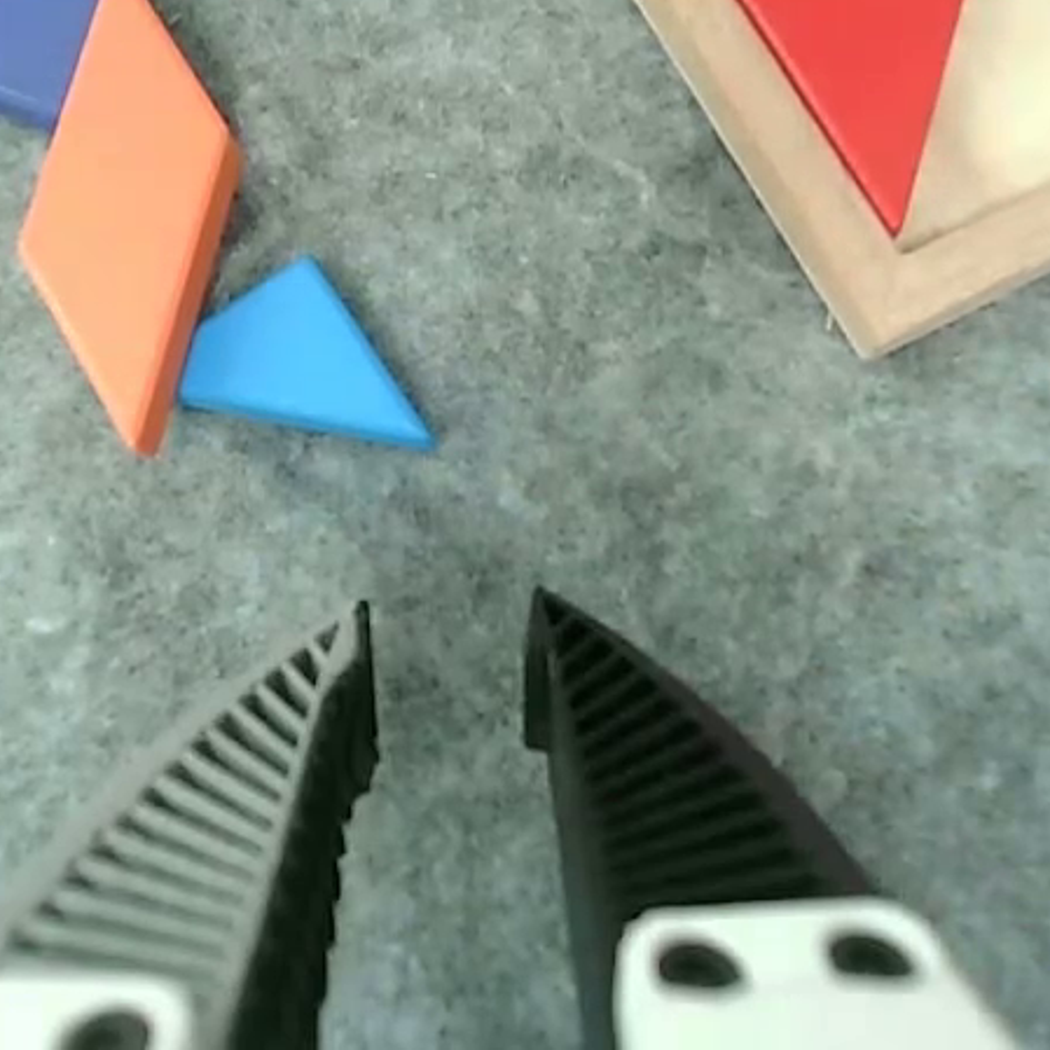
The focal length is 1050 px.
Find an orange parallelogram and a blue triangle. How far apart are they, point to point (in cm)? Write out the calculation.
Orange parallelogram: at (129, 199), depth ≈ 14.7 cm
Blue triangle: at (298, 356), depth ≈ 15.0 cm
Gap across the image ≈ 3.1 cm
Depth gap = 15.0 − 14.7 = 0.3 cm
Total distance = √(gap across the image² + depth gap²) = √(3.1² + 0.3²) = 3.1 cm
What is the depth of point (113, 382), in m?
0.141
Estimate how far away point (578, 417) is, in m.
0.156
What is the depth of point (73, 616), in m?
0.152
